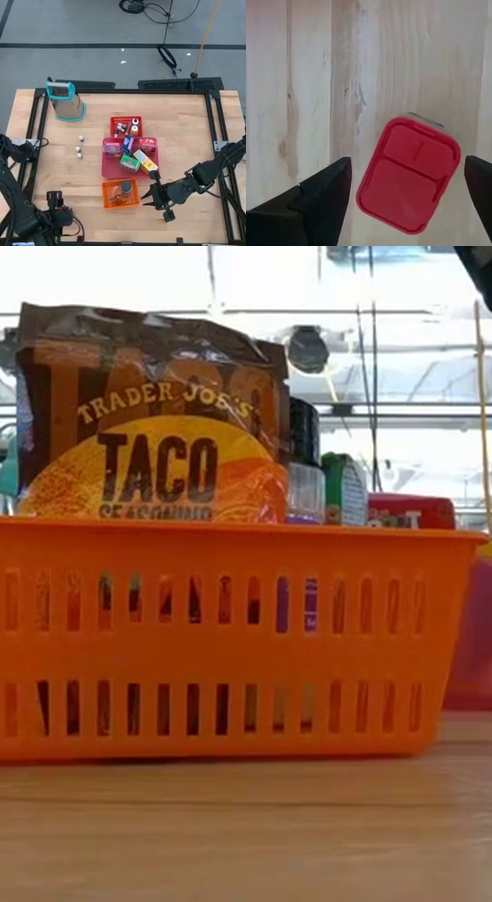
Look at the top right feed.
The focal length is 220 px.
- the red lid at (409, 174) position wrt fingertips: 2 mm to the right, 13 mm down and 12 mm forward
